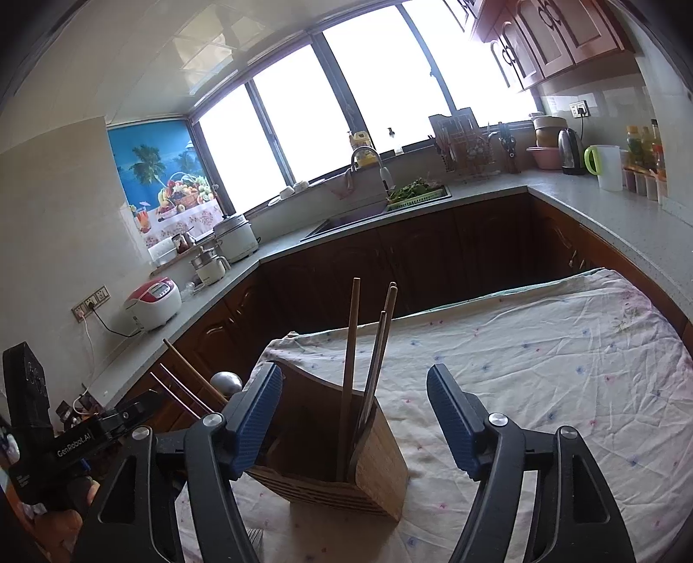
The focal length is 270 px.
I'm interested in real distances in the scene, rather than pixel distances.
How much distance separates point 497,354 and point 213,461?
0.38m

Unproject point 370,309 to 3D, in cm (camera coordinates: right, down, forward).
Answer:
(9.7, 6.4, 143.2)

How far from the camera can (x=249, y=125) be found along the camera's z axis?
1.75 m

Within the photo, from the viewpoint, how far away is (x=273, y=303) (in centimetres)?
152.3

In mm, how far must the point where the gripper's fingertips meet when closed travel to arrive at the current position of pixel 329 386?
76

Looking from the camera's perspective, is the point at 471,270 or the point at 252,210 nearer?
the point at 471,270

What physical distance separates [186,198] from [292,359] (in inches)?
75.67

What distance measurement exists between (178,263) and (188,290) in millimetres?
235

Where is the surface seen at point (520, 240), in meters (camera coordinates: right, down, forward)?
(0.752, -0.254, 1.003)

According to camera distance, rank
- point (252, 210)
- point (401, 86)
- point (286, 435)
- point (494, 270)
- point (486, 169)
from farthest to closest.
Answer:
point (252, 210) > point (401, 86) > point (486, 169) > point (494, 270) > point (286, 435)

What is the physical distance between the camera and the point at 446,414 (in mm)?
87

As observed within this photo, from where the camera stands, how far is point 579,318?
308 millimetres

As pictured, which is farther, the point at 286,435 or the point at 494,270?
the point at 494,270

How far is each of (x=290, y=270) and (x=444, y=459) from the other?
4.284 ft

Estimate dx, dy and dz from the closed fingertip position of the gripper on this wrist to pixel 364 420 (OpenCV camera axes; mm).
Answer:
(8, 52, 48)

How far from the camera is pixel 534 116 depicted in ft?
3.53

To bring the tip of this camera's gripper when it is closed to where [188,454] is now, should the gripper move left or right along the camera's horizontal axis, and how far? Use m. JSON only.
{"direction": "left", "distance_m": 0.049}

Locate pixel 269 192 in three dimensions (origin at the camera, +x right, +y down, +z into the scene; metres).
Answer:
(-0.692, -0.871, 2.029)

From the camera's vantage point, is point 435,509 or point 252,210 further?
point 252,210

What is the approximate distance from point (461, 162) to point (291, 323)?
138.6 cm

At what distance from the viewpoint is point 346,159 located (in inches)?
68.81

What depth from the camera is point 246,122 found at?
5.698 feet

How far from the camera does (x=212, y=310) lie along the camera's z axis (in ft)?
3.65

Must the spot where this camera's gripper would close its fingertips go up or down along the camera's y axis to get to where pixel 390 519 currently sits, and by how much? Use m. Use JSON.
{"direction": "down", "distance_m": 0.184}

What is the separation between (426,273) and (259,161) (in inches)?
64.58

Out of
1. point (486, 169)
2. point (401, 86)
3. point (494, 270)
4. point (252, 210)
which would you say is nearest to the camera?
point (494, 270)

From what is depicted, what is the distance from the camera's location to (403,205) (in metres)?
1.21
